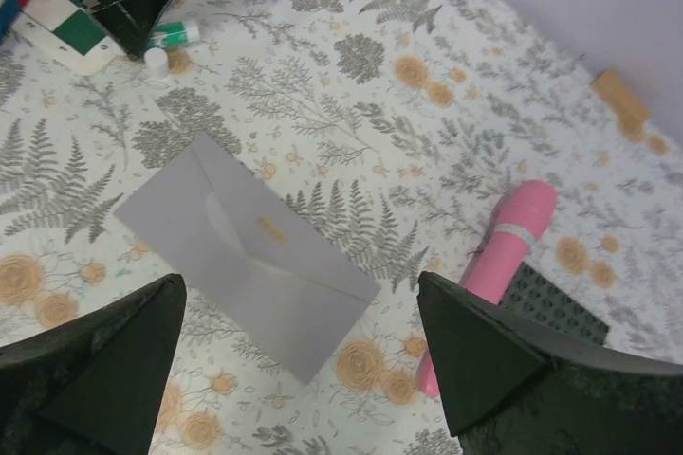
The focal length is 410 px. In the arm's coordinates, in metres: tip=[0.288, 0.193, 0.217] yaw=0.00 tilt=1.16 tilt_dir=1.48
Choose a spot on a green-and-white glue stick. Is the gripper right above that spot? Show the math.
Green-and-white glue stick: pixel (176, 33)
Going straight down, the gripper lands at: (256, 320)
Offset right in the image ≈ -0.082 m
Offset up in the image ≈ 0.255 m
Image right, in the arm's axes = (cos(yaw), sin(yaw)) = (cos(0.00), sin(0.00)) = (1.000, 0.000)
Image up, in the arm's axes = (-sin(yaw), cos(yaw)) = (0.000, 1.000)
Move = offset right * image right + offset up * image up = -0.082 * (1.000, 0.000) + 0.255 * (0.000, 1.000) = (-0.082, 0.255) m
Target = tip + move = (0.288, 0.193) + (-0.082, 0.255) = (0.206, 0.448) m
Length of the move = sqrt((-0.082)^2 + 0.255^2) = 0.268 m
Lined up (within 0.02 m)? 0.268 >= 0.02, so no
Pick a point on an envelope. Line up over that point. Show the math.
Envelope: pixel (280, 280)
Going straight down, the gripper lands at: (256, 320)
Offset right in the image ≈ 0.021 m
Offset up in the image ≈ 0.035 m
Image right, in the arm's axes = (cos(yaw), sin(yaw)) = (cos(0.00), sin(0.00)) = (1.000, 0.000)
Image up, in the arm's axes = (-sin(yaw), cos(yaw)) = (0.000, 1.000)
Move = offset right * image right + offset up * image up = 0.021 * (1.000, 0.000) + 0.035 * (0.000, 1.000) = (0.021, 0.035) m
Target = tip + move = (0.288, 0.193) + (0.021, 0.035) = (0.309, 0.228) m
Length of the move = sqrt(0.021^2 + 0.035^2) = 0.041 m
Lined up to begin with (within 0.02 m)? 0.041 >= 0.02, so no
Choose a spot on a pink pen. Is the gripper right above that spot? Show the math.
Pink pen: pixel (526, 212)
Going straight down, the gripper lands at: (256, 320)
Offset right in the image ≈ 0.250 m
Offset up in the image ≈ 0.100 m
Image right, in the arm's axes = (cos(yaw), sin(yaw)) = (cos(0.00), sin(0.00)) = (1.000, 0.000)
Image up, in the arm's axes = (-sin(yaw), cos(yaw)) = (0.000, 1.000)
Move = offset right * image right + offset up * image up = 0.250 * (1.000, 0.000) + 0.100 * (0.000, 1.000) = (0.250, 0.100) m
Target = tip + move = (0.288, 0.193) + (0.250, 0.100) = (0.538, 0.293) m
Length of the move = sqrt(0.250^2 + 0.100^2) = 0.269 m
Lined up (within 0.02 m)? 0.269 >= 0.02, so no
